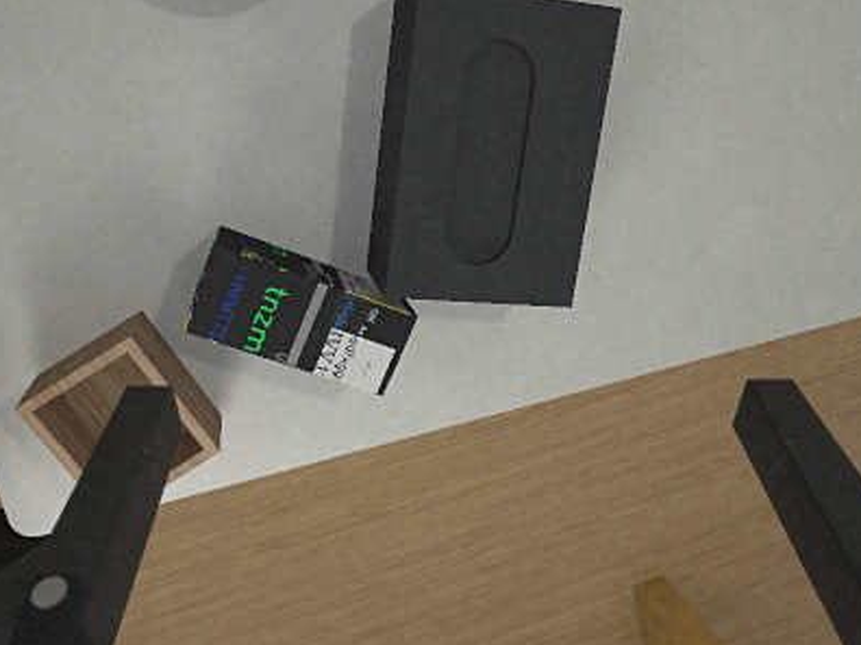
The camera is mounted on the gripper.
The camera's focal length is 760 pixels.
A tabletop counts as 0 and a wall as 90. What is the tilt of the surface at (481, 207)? 0°
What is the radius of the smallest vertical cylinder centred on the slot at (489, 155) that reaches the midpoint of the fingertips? 0.103 m
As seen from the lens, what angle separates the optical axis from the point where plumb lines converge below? 23°
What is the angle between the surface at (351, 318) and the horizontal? 0°
